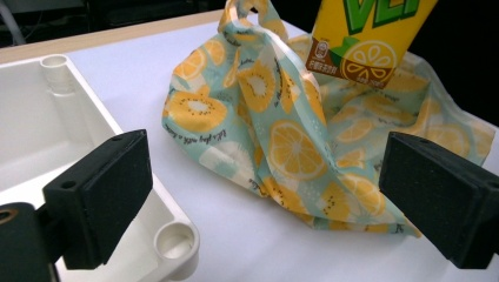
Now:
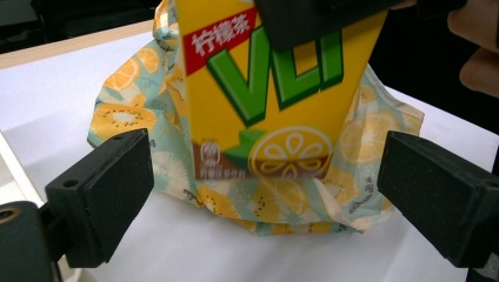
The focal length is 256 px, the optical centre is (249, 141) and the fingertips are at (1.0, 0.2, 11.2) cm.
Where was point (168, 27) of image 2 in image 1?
[239, 21]
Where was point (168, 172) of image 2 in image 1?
[236, 161]
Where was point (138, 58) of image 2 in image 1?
[205, 49]
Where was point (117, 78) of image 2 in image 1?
[185, 67]
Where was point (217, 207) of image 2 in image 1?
[285, 200]
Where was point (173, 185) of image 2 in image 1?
[240, 173]
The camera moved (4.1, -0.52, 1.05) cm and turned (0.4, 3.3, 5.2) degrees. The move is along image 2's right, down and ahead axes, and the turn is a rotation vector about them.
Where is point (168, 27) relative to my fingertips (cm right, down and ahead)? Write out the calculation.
In image 1: (239, 21)
Lens distortion: small
With the camera's turn undone = (239, 21) rotated by (-0.4, -3.3, -5.2) degrees = (213, 25)
Disparity in x = 213 - 168 = 45 px
Pixels from centre = 213 - 249 = -36 px
Depth = (focal length · move right - pixels from centre · move ahead) / disparity = (256 · 4.1 - (-36) · 1.05) / 45 = (1049.6 - (-37.8)) / 45 = 1087.4 / 45 = 24.2 cm
Right of the camera = (x - centre x) · depth / focal length = (168 - 249) · 24.2 / 256 = -7.7 cm
Down from the camera = (y - centre y) · depth / focal length = (27 - 141) · 24.2 / 256 = -10.8 cm
Offset = (right, down, depth) - fingertips = (-7.7, -10.8, 24.2) - (1.0, 0.2, 11.2) = (-8.7, -11.0, 13.0) cm
Between the fingers? no
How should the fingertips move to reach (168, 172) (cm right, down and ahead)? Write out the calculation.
In image 1: (236, 161)
Lens distortion: small
With the camera's turn undone = (236, 161) rotated by (-0.4, -3.3, -5.2) degrees = (223, 165)
Disparity in x = 223 - 168 = 55 px
Pixels from centre = 223 - 249 = -26 px
Depth = (focal length · move right - pixels from centre · move ahead) / disparity = (256 · 4.1 - (-26) · 1.05) / 55 = (1049.6 - (-27.3)) / 55 = 1076.9 / 55 = 19.6 cm
Right of the camera = (x - centre x) · depth / focal length = (168 - 249) · 19.6 / 256 = -6.2 cm
Down from the camera = (y - centre y) · depth / focal length = (172 - 141) · 19.6 / 256 = 2.4 cm
Offset = (right, down, depth) - fingertips = (-6.2, 2.4, 19.6) - (1.0, 0.2, 11.2) = (-7.2, 2.2, 8.4) cm
Between the fingers? no
